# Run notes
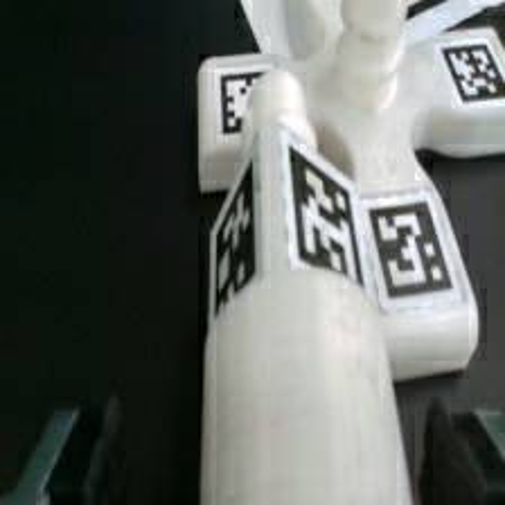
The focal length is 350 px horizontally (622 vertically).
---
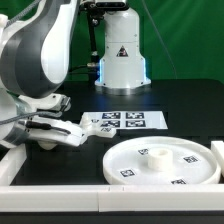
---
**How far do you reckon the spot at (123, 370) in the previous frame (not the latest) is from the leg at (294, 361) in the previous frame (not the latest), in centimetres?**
6.4cm or so.

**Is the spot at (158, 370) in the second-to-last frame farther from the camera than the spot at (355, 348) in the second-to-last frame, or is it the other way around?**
That's the spot at (158, 370) in the second-to-last frame.

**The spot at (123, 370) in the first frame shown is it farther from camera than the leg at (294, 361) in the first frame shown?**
Yes.

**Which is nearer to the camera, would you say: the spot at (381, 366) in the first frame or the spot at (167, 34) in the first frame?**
The spot at (381, 366) in the first frame is in front.

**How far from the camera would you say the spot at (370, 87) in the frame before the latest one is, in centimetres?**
About 12.6cm from the camera.

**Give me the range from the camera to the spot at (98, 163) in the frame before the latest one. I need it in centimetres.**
About 14.0cm.

